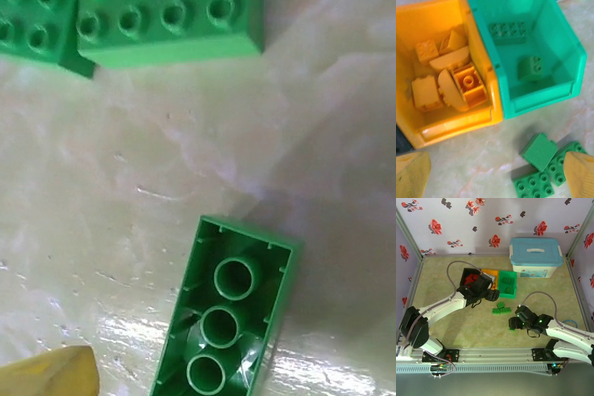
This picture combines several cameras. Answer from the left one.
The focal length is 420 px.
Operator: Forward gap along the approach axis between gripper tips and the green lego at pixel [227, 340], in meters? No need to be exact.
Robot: Moving straight along its axis, the tool tip reaches the level of the green lego at pixel [227, 340] after 0.03 m.
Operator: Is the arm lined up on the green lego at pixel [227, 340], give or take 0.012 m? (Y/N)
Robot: N.
